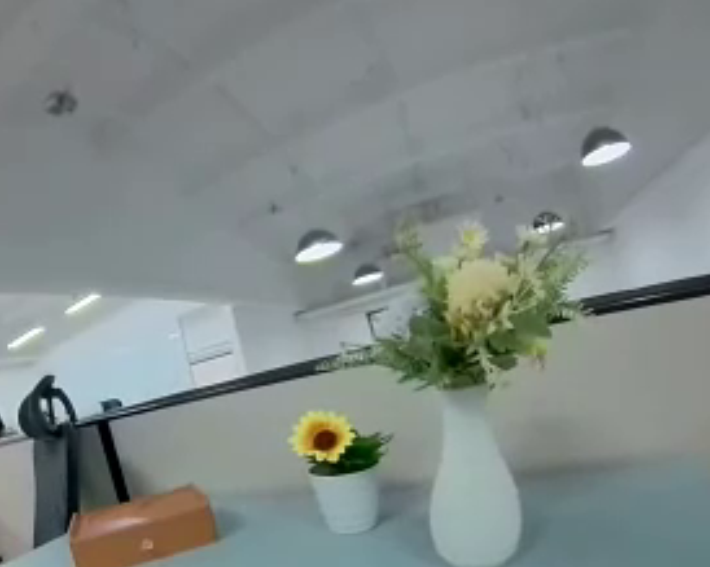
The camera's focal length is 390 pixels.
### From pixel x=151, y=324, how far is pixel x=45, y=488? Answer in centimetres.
~514.2 cm.

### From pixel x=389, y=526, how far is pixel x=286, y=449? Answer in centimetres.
~31.2 cm.

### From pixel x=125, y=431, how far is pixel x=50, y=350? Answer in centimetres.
~522.7 cm.

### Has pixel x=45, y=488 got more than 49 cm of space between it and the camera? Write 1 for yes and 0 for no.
1

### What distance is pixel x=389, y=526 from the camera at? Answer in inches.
~20.8 in.

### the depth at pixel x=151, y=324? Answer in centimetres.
~537.9 cm.

